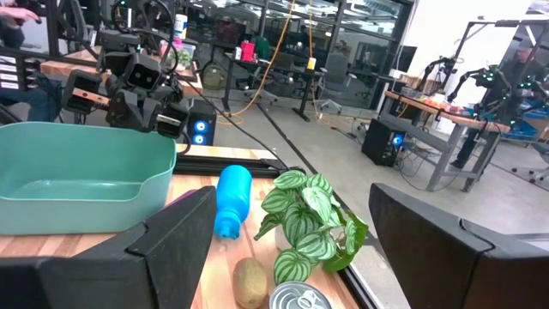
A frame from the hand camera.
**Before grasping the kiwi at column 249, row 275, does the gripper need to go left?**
yes

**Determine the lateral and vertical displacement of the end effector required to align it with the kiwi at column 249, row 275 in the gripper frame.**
left by 44 mm and down by 236 mm

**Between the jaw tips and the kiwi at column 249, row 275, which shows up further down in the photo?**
the kiwi at column 249, row 275

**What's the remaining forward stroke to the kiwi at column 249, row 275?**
207 mm

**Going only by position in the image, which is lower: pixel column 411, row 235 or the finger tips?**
pixel column 411, row 235

